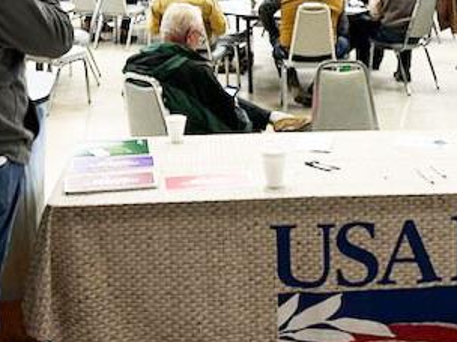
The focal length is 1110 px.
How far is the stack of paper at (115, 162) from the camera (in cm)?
328.7
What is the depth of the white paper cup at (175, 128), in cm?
368.0
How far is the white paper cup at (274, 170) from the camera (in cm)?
308.0
